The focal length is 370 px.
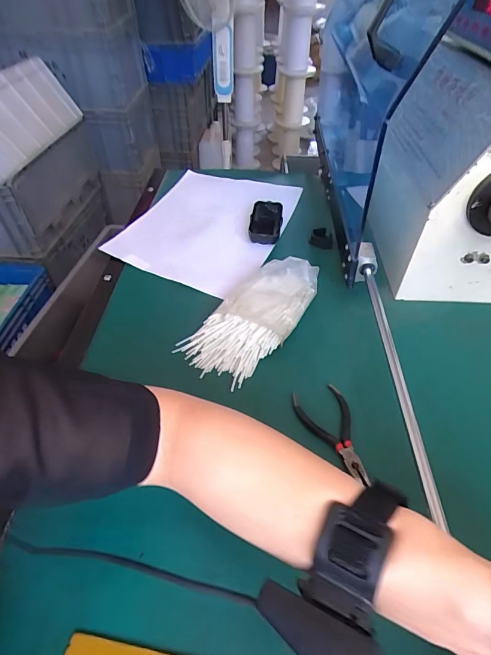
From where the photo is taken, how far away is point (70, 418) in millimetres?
226

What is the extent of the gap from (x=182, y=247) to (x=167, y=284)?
103 millimetres

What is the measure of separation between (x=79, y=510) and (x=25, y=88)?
1.549 meters

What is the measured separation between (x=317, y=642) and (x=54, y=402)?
19.3 cm

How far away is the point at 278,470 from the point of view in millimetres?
233

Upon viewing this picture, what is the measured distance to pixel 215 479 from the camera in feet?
0.802

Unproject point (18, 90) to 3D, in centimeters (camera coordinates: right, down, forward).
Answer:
(-78.4, -81.8, 129.2)

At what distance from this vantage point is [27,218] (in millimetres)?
1349

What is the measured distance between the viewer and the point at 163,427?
257mm

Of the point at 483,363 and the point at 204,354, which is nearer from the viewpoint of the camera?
the point at 204,354

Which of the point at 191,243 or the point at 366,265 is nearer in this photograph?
the point at 366,265

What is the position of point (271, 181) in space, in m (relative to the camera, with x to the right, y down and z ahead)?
(0.057, -0.321, 0.820)

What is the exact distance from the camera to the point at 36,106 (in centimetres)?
135.1

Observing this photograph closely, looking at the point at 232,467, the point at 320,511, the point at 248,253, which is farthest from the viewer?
the point at 248,253

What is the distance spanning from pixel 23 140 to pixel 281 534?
1.486 metres

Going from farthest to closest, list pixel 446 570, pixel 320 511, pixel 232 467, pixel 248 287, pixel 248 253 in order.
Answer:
pixel 248 253
pixel 248 287
pixel 232 467
pixel 320 511
pixel 446 570

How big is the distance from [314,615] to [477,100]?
1.816 feet

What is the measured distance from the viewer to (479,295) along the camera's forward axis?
0.539 meters

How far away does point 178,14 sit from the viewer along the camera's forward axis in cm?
156.3

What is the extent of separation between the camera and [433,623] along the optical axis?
18.4 cm

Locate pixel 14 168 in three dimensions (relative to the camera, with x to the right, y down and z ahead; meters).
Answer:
(-0.758, -0.522, 1.230)

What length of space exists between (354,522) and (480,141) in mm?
425

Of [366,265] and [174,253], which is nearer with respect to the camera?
[366,265]
